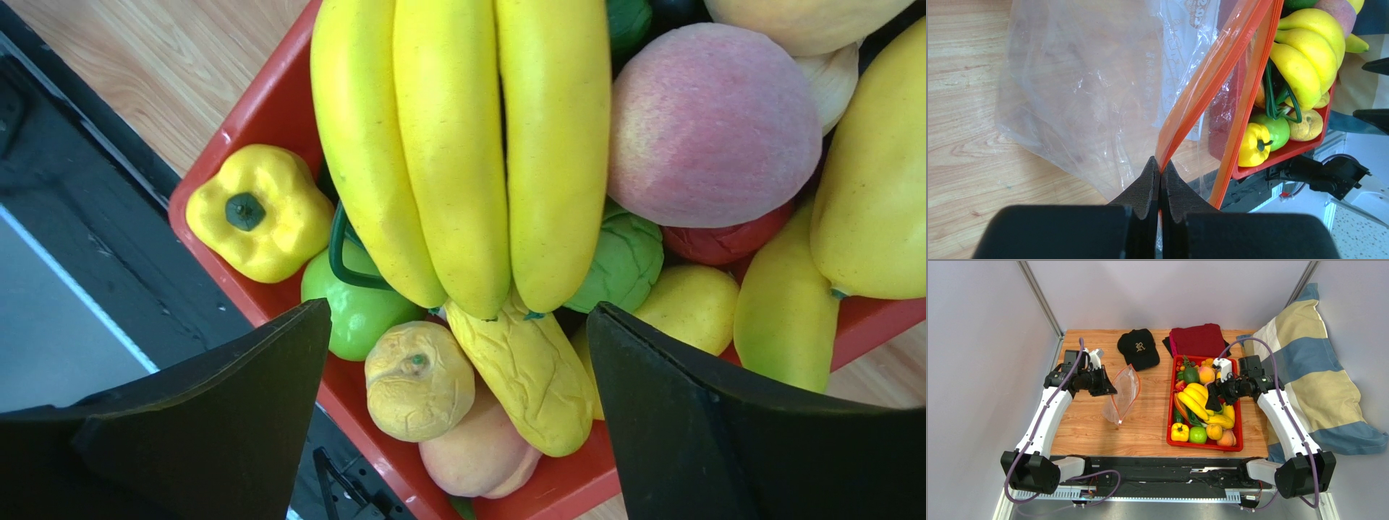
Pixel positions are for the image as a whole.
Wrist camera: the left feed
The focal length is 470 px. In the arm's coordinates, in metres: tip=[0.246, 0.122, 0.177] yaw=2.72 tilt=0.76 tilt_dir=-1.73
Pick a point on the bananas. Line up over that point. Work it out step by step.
Bananas: pixel (457, 140)
Spot straight below the gripper: (481, 285)
Gap right in the picture ≈ -0.004 m
Gap up in the picture ≈ 0.054 m
Picture right, in the arm's axes = (cos(yaw), sin(yaw)) = (cos(2.72), sin(2.72)) = (-0.912, 0.409)
Picture up, in the arm's axes = (-sin(yaw), cos(yaw)) = (-0.409, -0.912)
Move = gap right × picture right + gap up × picture up = -0.004 × (-0.912, 0.409) + 0.054 × (-0.409, -0.912) = (-0.018, -0.051) m
Target = tip + move = (0.246, 0.122) + (-0.018, -0.051) = (0.228, 0.071) m
Distance to move = √((-0.018)² + (-0.051)²) = 0.054 m
Lined up before moving (within 0.02 m)? 0.054 ≥ 0.02, so no
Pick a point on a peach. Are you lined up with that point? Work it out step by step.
Peach: pixel (713, 124)
Spot straight below the gripper: (481, 285)
Gap right in the picture ≈ 0.078 m
Gap up in the picture ≈ 0.058 m
Picture right, in the arm's axes = (cos(yaw), sin(yaw)) = (cos(2.72), sin(2.72)) = (-0.912, 0.409)
Picture up, in the arm's axes = (-sin(yaw), cos(yaw)) = (-0.409, -0.912)
Move = gap right × picture right + gap up × picture up = 0.078 × (-0.912, 0.409) + 0.058 × (-0.409, -0.912) = (-0.095, -0.021) m
Target = tip + move = (0.246, 0.122) + (-0.095, -0.021) = (0.151, 0.101) m
Distance to move = √((-0.095)² + (-0.021)²) = 0.097 m
Lined up (within 0.02 m)? 0.097 ≥ 0.02, so no
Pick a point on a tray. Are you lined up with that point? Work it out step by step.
Tray: pixel (250, 124)
Spot straight below the gripper: (481, 285)
Gap right in the picture ≈ -0.141 m
Gap up in the picture ≈ 0.075 m
Picture right, in the arm's axes = (cos(yaw), sin(yaw)) = (cos(2.72), sin(2.72)) = (-0.912, 0.409)
Picture up, in the arm's axes = (-sin(yaw), cos(yaw)) = (-0.409, -0.912)
Move = gap right × picture right + gap up × picture up = -0.141 × (-0.912, 0.409) + 0.075 × (-0.409, -0.912) = (0.098, -0.126) m
Target = tip + move = (0.246, 0.122) + (0.098, -0.126) = (0.344, -0.004) m
Distance to move = √(0.098² + (-0.126)²) = 0.160 m
Lined up (within 0.02 m)? 0.160 ≥ 0.02, so no
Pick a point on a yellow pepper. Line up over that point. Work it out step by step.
Yellow pepper: pixel (255, 211)
Spot straight below the gripper: (481, 285)
Gap right in the picture ≈ -0.133 m
Gap up in the picture ≈ 0.027 m
Picture right, in the arm's axes = (cos(yaw), sin(yaw)) = (cos(2.72), sin(2.72)) = (-0.912, 0.409)
Picture up, in the arm's axes = (-sin(yaw), cos(yaw)) = (-0.409, -0.912)
Move = gap right × picture right + gap up × picture up = -0.133 × (-0.912, 0.409) + 0.027 × (-0.409, -0.912) = (0.110, -0.079) m
Target = tip + move = (0.246, 0.122) + (0.110, -0.079) = (0.356, 0.043) m
Distance to move = √(0.110² + (-0.079)²) = 0.135 m
Lined up before moving (within 0.02 m)? 0.135 ≥ 0.02, so no
